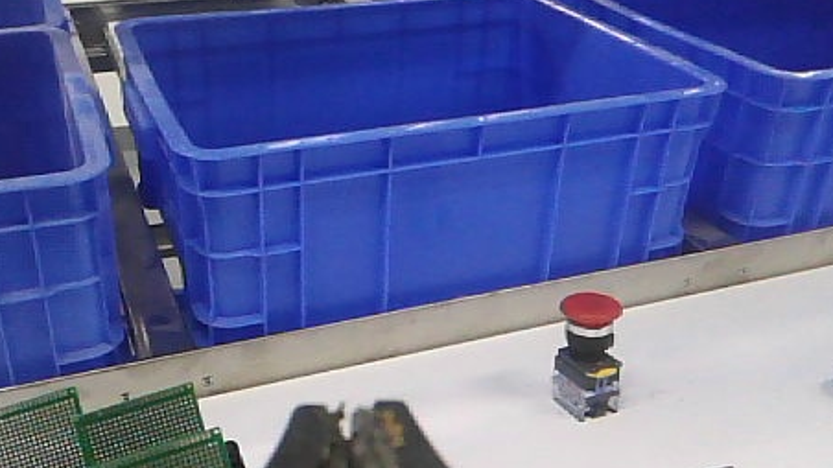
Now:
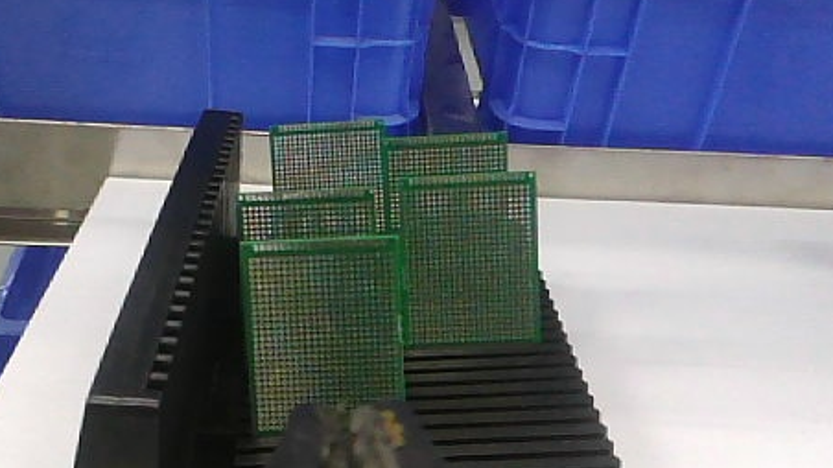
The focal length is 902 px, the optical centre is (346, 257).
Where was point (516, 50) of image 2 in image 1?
[202, 261]
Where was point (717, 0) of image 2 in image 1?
[364, 188]
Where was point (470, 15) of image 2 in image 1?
[162, 212]
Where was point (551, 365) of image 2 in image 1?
out of view
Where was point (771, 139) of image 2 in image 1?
[443, 285]
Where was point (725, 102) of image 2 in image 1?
[396, 265]
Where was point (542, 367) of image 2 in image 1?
out of view
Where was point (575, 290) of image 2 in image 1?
out of view
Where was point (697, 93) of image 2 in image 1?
[371, 263]
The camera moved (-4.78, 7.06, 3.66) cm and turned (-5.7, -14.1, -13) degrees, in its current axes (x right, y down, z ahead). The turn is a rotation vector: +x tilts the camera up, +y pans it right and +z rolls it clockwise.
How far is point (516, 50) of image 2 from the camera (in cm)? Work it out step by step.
Match in image 1: (202, 261)
Lens distortion: small
Without the rotation = (202, 261) rotated by (5.7, 14.1, 13) degrees = (436, 164)
Shift in y = 164 - 50 = 114 px
Pixels from centre = 164 - 257 = -93 px
Depth = (focal length · move down - pixels from centre · move ahead) / shift = (902 · 7.06 - (-93) · 3.66) / 114 = (6368.12 - (-340.38)) / 114 = 6708.5 / 114 = 58.8 cm
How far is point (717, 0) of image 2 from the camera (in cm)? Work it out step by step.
Match in image 1: (364, 188)
Lens distortion: small
Without the rotation = (364, 188) rotated by (5.7, 14.1, 13) degrees = (618, 125)
Shift in y = 125 - 0 = 125 px
Pixels from centre = 125 - 257 = -132 px
Depth = (focal length · move down - pixels from centre · move ahead) / shift = (902 · 7.06 - (-132) · 3.66) / 125 = (6368.12 - (-483.12)) / 125 = 6851.24 / 125 = 54.8 cm
